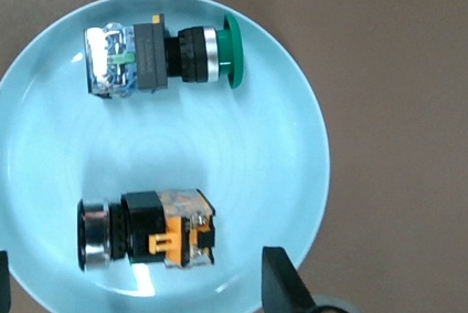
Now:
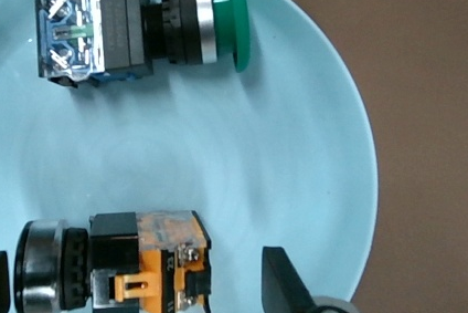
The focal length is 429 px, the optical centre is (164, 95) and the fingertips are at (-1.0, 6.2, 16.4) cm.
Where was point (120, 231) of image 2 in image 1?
[148, 205]
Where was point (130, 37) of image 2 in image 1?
[157, 64]
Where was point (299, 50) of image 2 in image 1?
[276, 70]
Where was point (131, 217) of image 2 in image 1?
[153, 194]
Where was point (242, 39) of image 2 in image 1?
[238, 66]
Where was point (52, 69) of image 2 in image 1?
[97, 87]
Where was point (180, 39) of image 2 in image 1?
[193, 66]
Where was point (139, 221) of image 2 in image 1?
[160, 197]
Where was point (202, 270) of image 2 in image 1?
[208, 231]
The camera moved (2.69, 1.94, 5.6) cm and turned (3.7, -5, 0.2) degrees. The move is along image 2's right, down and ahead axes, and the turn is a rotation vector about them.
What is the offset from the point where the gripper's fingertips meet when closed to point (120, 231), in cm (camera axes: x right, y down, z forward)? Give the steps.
Same point in image 1: (148, 205)
Lens distortion: small
With the camera's turn undone = (148, 205) rotated by (-3.7, 5, -0.2) degrees = (186, 235)
Disparity in x = 186 − 120 = 66 px
Pixels from centre = 186 − 164 = 22 px
Depth = (focal length × move right − pixels from centre × move ahead) ÷ disparity = (429 × 2.69 − 22 × 5.6) ÷ 66 = (1154.01 − 123.2) ÷ 66 = 1030.81 ÷ 66 = 15.6 cm
Right of the camera = (x − centre x) × depth ÷ focal length = (120 − 164) × 15.6 ÷ 429 = -1.6 cm
Down from the camera = (y − centre y) × depth ÷ focal length = (231 − 95) × 15.6 ÷ 429 = 4.9 cm
Offset = (right, down, depth) − fingertips = (-1.6, 4.9, 15.6) − (-1.0, 6.2, 16.4) = (-0.6, -1.3, -0.8) cm
If I closed now, would that point be between the fingertips? maybe
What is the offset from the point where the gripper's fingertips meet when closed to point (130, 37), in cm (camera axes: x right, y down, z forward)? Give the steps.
Same point in image 1: (157, 64)
Lens distortion: small
With the camera's turn undone = (157, 64) rotated by (-3.7, 5, -0.2) degrees = (194, 92)
Disparity in x = 194 − 130 = 64 px
Pixels from centre = 194 − 164 = 30 px
Depth = (focal length × move right − pixels from centre × move ahead) ÷ disparity = (429 × 2.69 − 30 × 5.6) ÷ 64 = (1154.01 − 168) ÷ 64 = 986.01 ÷ 64 = 15.4 cm
Right of the camera = (x − centre x) × depth ÷ focal length = (130 − 164) × 15.4 ÷ 429 = -1.2 cm
Down from the camera = (y − centre y) × depth ÷ focal length = (37 − 95) × 15.4 ÷ 429 = -2.1 cm
Offset = (right, down, depth) − fingertips = (-1.2, -2.1, 15.4) − (-1.0, 6.2, 16.4) = (-0.2, -8.3, -1.0) cm
If I closed now, would that point be between the fingertips? no
